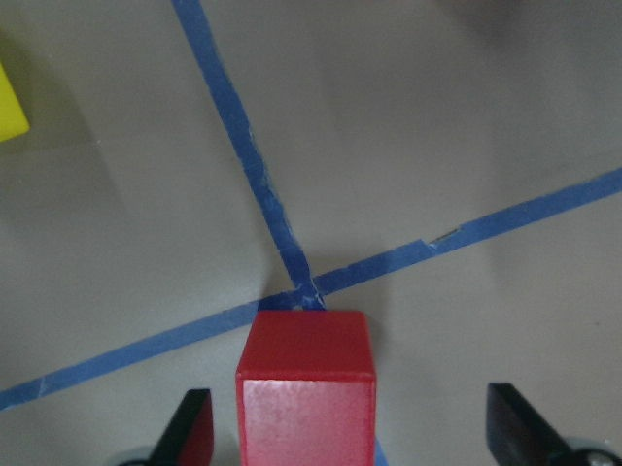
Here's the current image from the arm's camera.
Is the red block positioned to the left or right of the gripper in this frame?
left

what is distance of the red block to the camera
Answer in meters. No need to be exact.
roughly 0.16 meters

